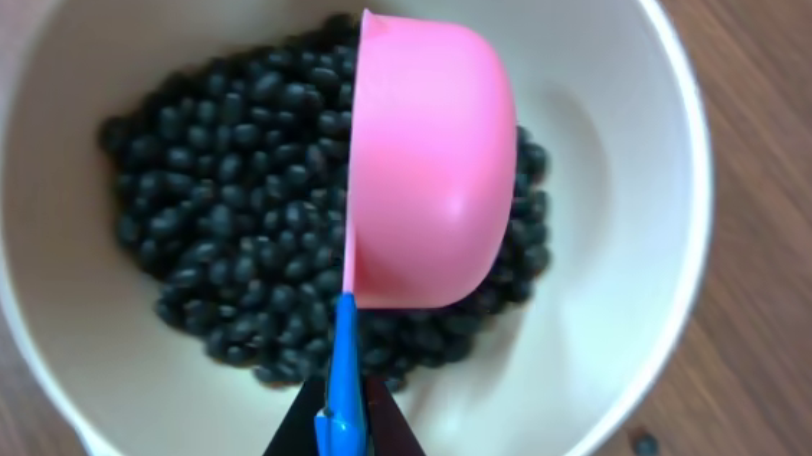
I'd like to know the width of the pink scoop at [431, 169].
3.8 cm
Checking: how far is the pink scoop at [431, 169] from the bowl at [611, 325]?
6.2 cm
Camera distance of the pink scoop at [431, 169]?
10.1 cm
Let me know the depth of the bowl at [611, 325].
11.6 cm
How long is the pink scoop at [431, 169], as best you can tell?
7.0 cm
